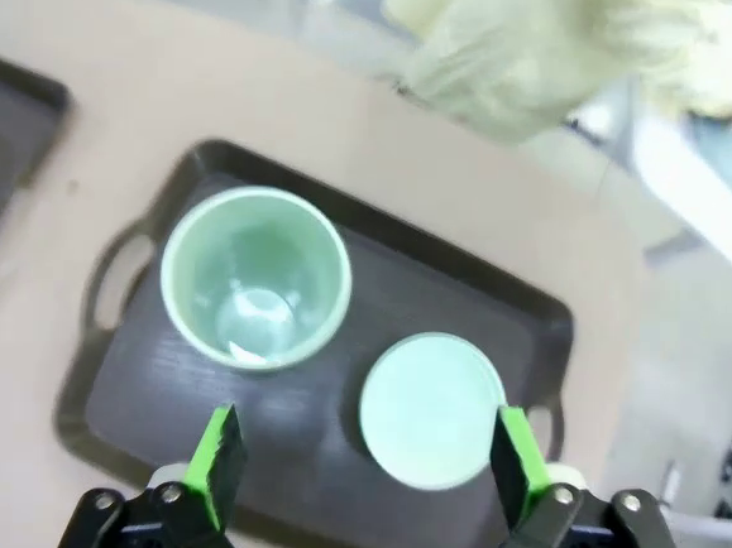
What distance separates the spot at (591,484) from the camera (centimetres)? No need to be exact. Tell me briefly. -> Roughly 40 centimetres from the viewpoint.
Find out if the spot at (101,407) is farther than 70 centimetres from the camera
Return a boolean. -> false
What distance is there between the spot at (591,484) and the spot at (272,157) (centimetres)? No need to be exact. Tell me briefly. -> Looks like 45 centimetres.
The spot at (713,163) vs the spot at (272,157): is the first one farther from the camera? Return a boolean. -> true
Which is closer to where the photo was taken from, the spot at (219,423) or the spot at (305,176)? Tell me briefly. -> The spot at (219,423), by the look of it.
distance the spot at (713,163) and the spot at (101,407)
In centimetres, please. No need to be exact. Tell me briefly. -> Straight line: 91 centimetres.
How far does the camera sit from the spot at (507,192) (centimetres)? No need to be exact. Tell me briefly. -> 46 centimetres or so.
